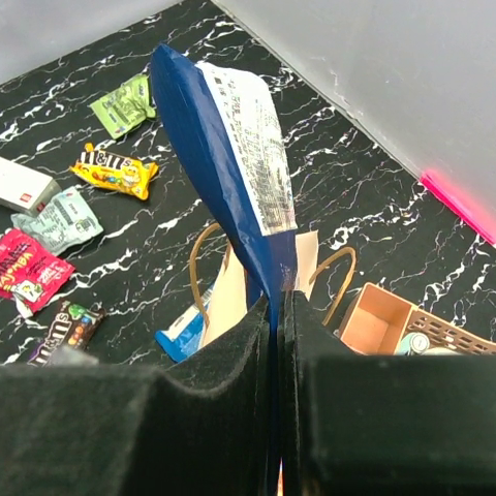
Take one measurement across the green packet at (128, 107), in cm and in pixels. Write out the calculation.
Real size ≈ 6.9 cm
Opposite edges: (117, 89), (139, 124)
Size in the image = √((139 − 117)² + (124 − 89)²) = 41 px
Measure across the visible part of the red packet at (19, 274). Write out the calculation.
Real size ≈ 7.9 cm
Opposite edges: (4, 297), (40, 244)
Size in the image = √((40 − 4)² + (297 − 244)²) = 64 px
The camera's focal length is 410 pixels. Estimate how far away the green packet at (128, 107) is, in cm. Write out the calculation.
Distance from the camera = focal length × real size / size in the image = 410 × 6.9 / 41 = 69.0 cm
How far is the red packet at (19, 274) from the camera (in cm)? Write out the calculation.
Distance from the camera = focal length × real size / size in the image = 410 × 7.9 / 64 = 50.6 cm
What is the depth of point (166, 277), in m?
0.558
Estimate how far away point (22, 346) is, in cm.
50.0
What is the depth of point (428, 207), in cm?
65.8
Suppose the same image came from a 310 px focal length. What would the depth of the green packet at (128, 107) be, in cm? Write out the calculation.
Distance from the camera = focal length × real size / size in the image = 310 × 6.9 / 41 = 52.2 cm
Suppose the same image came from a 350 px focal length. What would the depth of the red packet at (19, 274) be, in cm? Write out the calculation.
Distance from the camera = focal length × real size / size in the image = 350 × 7.9 / 64 = 43.2 cm
